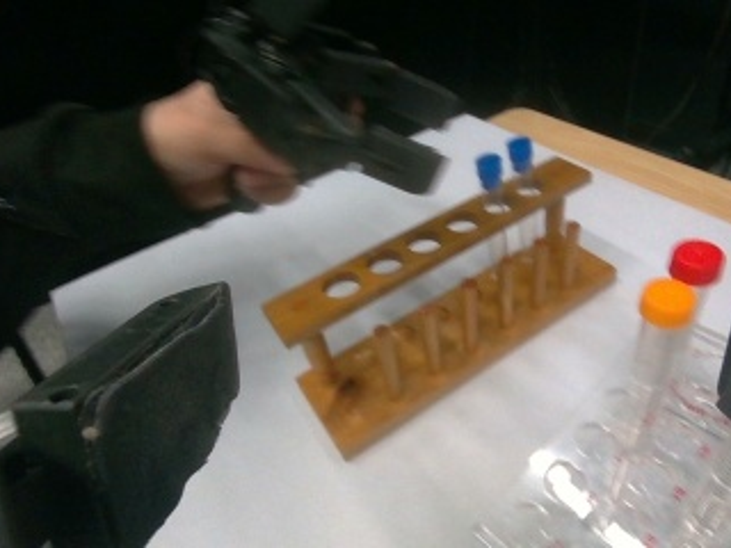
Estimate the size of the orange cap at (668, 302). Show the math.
Real size ≈ 2.1 cm
Edges: (668, 279), (668, 327)
Size in pixels = 327 - 279 = 48 px
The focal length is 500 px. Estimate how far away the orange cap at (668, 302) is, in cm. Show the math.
Depth = focal length · real size / size in pixels = 500 · 2.1 / 48 = 21.9 cm
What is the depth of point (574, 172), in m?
0.36
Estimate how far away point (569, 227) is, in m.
0.33
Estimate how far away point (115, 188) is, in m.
0.28
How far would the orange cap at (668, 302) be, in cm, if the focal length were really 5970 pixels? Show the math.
Depth = focal length · real size / size in pixels = 5970 · 2.1 / 48 = 261.2 cm
